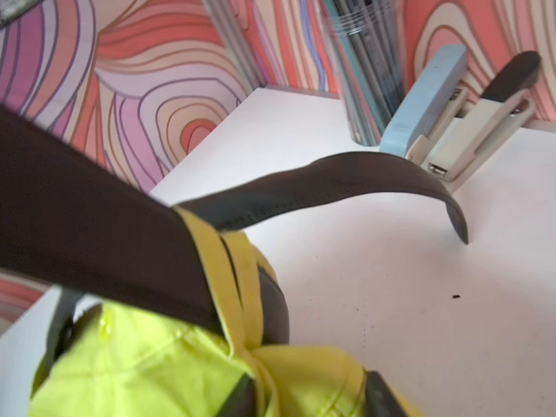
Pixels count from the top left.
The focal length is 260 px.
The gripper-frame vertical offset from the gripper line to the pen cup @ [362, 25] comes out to 14.6 centimetres up.
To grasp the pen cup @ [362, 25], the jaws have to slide right.
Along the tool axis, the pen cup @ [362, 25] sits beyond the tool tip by 26.4 centimetres.
